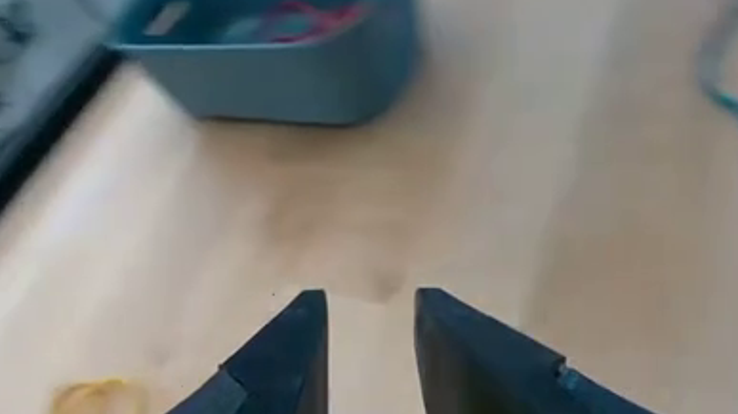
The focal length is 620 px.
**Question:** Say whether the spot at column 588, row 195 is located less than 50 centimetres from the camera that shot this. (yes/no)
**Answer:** Yes.

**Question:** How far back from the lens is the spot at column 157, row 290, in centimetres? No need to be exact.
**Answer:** 27

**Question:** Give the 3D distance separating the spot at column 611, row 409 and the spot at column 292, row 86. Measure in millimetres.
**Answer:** 232

